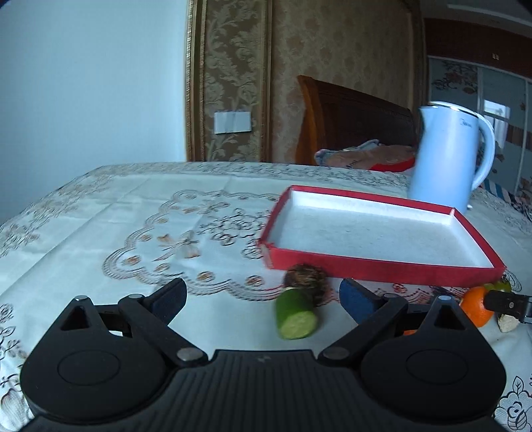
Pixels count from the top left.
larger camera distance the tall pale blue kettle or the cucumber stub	the tall pale blue kettle
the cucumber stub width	3.0 cm
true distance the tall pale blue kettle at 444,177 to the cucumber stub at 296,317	43.4 cm
